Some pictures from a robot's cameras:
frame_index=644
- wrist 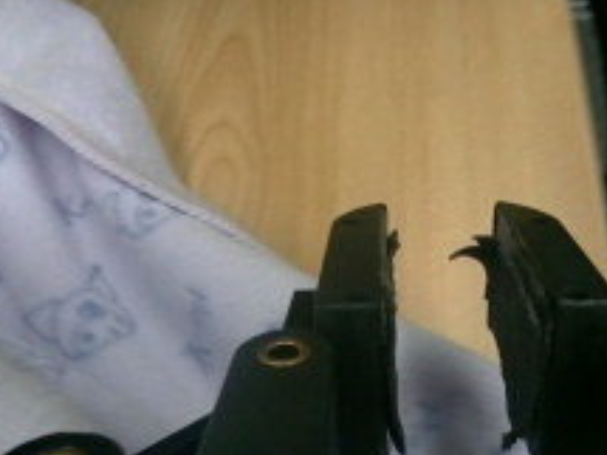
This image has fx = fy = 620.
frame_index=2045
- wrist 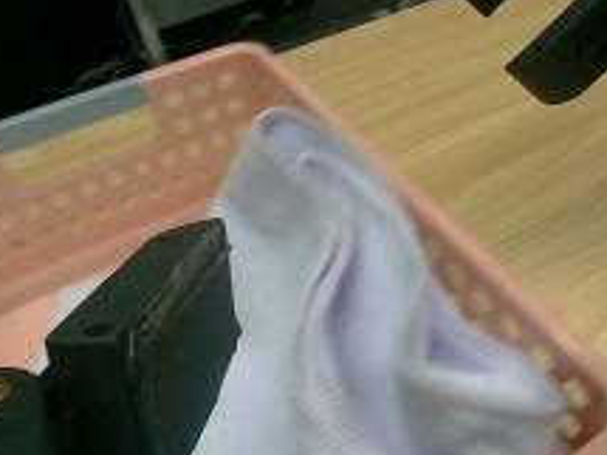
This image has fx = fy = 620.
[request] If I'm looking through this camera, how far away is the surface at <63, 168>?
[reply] 45.5 cm
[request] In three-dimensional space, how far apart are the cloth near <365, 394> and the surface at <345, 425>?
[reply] 1.1 cm
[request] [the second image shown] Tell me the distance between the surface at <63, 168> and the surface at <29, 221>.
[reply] 11.1 cm
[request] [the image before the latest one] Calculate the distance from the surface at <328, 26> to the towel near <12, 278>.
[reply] 12.7 cm
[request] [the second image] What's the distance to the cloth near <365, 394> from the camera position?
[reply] 18.3 cm
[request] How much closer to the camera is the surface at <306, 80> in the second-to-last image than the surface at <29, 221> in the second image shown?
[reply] 14.5 cm
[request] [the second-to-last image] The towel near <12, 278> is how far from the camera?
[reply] 17.8 cm
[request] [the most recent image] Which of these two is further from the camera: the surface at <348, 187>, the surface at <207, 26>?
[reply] the surface at <207, 26>
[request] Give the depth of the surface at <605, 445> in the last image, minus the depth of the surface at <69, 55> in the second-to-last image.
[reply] -6.5 cm
